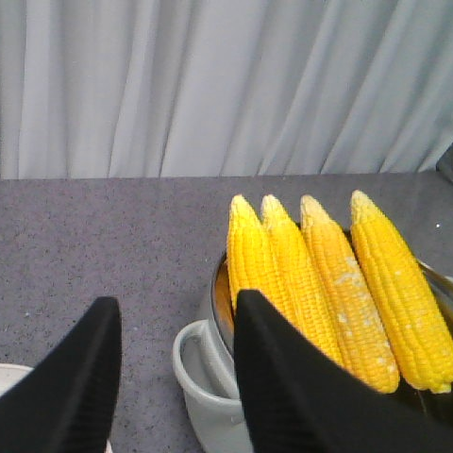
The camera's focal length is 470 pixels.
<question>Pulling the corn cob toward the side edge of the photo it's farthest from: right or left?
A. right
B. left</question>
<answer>B. left</answer>
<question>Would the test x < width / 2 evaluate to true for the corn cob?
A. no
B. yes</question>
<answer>A. no</answer>
